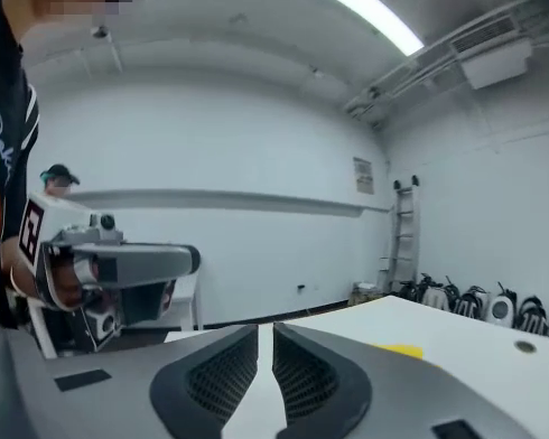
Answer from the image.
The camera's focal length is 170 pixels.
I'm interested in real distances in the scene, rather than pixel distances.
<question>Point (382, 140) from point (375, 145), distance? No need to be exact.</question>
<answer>0.3 m</answer>
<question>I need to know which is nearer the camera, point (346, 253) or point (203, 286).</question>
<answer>point (203, 286)</answer>
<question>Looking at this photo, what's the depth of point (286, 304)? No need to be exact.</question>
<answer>1.9 m</answer>
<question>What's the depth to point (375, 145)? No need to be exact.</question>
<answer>2.7 m</answer>
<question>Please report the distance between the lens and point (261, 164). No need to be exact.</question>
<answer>1.8 m</answer>
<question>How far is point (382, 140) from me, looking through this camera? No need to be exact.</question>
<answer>2.8 m</answer>
